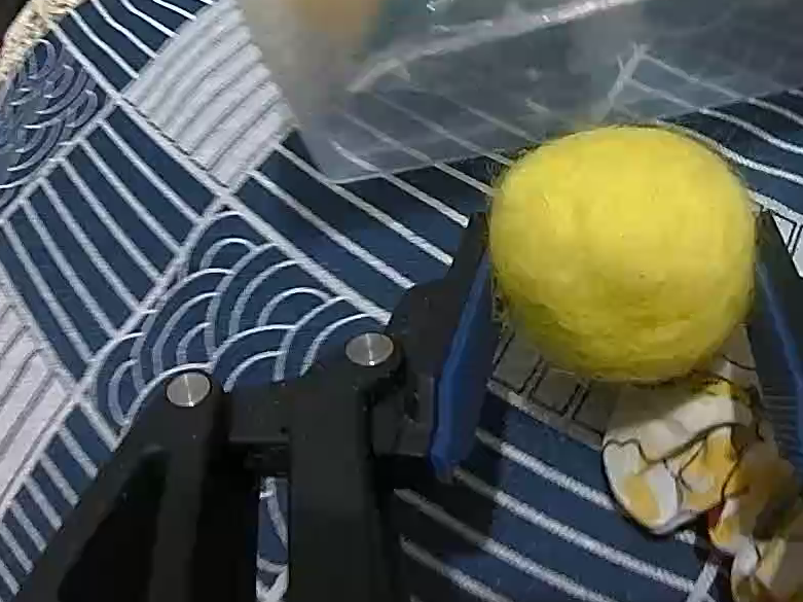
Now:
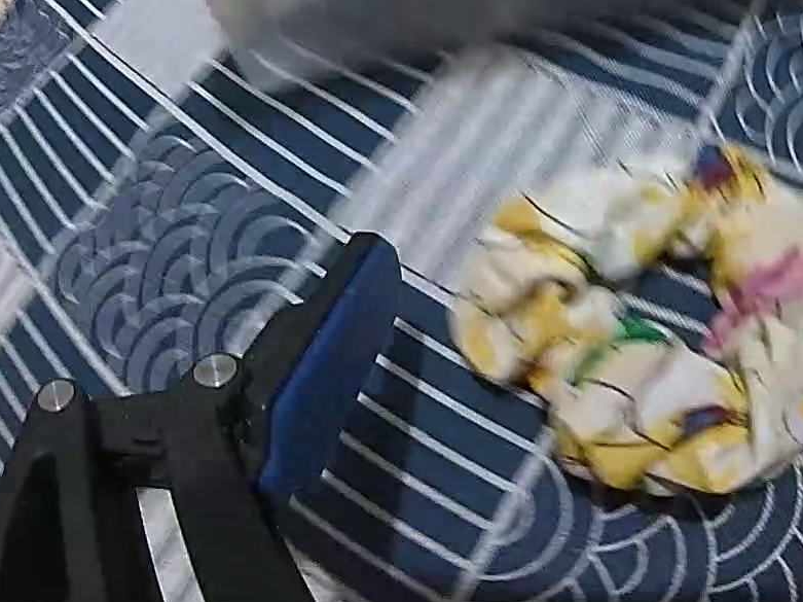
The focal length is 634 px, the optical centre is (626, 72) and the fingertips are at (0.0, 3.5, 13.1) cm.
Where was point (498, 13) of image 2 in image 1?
[608, 99]
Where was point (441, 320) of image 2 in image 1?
[592, 465]
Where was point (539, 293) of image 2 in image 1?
[709, 438]
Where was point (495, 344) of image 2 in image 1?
[657, 491]
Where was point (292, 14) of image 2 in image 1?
[375, 98]
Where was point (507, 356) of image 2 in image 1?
[672, 504]
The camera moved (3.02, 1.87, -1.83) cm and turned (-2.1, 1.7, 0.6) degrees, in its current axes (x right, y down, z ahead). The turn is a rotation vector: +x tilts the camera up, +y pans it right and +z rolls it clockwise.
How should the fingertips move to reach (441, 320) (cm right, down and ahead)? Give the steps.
In image 1: (592, 465)
Lens distortion: too large to triangulate
Estimated depth ≈ 13.4 cm
Right of the camera ≈ -4.3 cm
Down from the camera ≈ 5.7 cm
From the fingertips = (right, down, depth) - fingertips = (-4.3, 5.7, 13.4) - (0.0, 3.5, 13.1) = (-4.3, 2.2, 0.3) cm
Would closing now pinch that exact spot? no
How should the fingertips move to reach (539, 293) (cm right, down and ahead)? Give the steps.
In image 1: (709, 438)
Lens distortion: too large to triangulate
Estimated depth ≈ 12.4 cm
Right of the camera ≈ -1.8 cm
Down from the camera ≈ 4.6 cm
From the fingertips = (right, down, depth) - fingertips = (-1.8, 4.6, 12.4) - (0.0, 3.5, 13.1) = (-1.8, 1.1, -0.7) cm
Would closing now pinch that exact spot? yes
